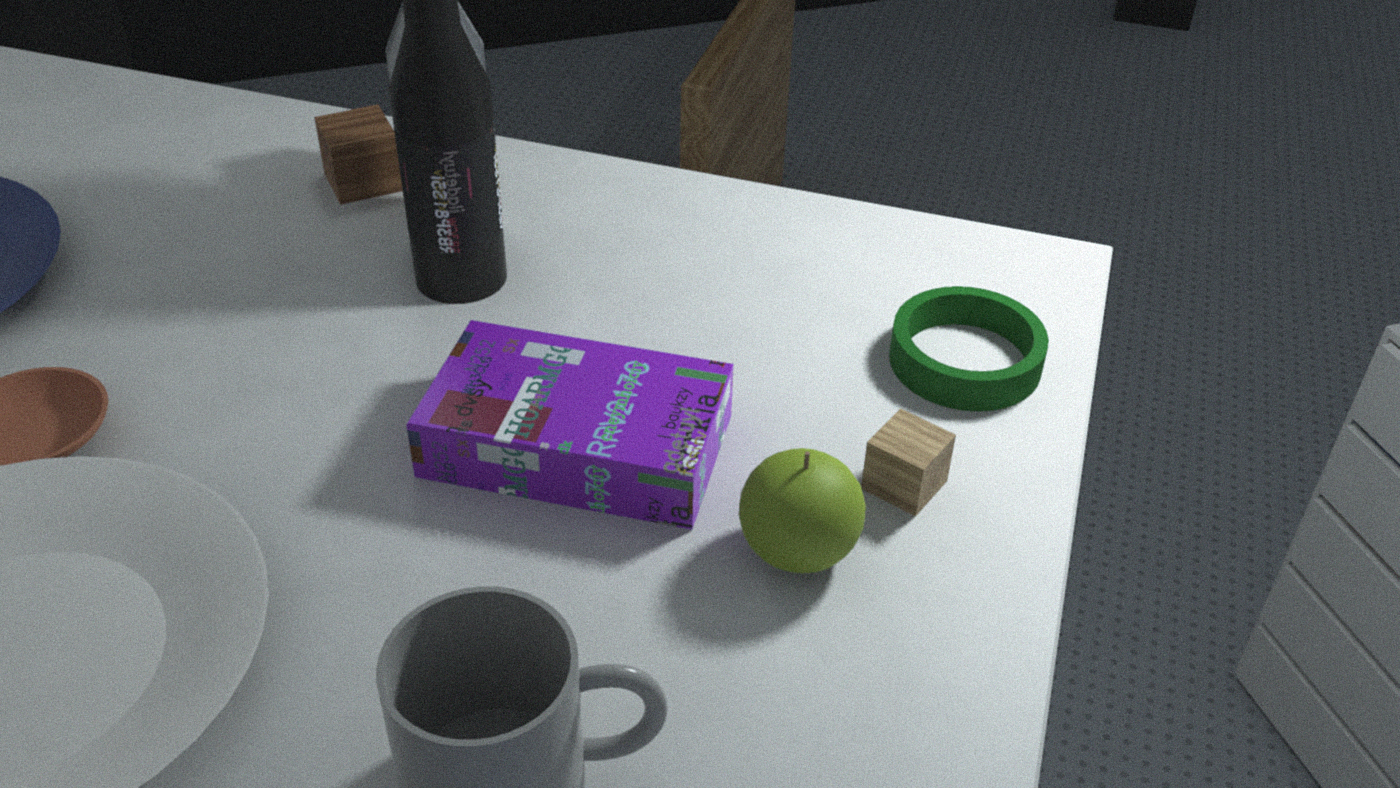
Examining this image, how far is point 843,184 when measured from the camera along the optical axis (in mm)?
2732

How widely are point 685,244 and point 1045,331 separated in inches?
9.94

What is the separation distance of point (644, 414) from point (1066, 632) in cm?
128.3

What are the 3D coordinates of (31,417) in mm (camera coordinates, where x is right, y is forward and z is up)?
(-382, 777, -13)

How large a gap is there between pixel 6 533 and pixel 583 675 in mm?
344

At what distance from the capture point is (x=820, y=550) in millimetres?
670

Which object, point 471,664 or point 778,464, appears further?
point 778,464

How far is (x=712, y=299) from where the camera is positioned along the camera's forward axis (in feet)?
2.900

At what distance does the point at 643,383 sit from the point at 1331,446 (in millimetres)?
1749

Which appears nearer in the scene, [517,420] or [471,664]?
[471,664]

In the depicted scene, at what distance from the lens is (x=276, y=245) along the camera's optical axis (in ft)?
3.020

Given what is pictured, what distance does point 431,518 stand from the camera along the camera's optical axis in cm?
72.8

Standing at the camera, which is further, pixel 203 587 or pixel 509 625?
pixel 203 587

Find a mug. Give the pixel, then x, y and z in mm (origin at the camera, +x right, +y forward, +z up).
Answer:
(495, 689), at (-93, 621, -135)

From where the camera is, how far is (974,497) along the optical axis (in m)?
0.749

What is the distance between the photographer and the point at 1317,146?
2.889 meters

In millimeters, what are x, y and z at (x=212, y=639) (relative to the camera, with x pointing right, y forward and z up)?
(-232, 646, -117)

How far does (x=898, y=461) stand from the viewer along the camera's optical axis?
72.2 cm
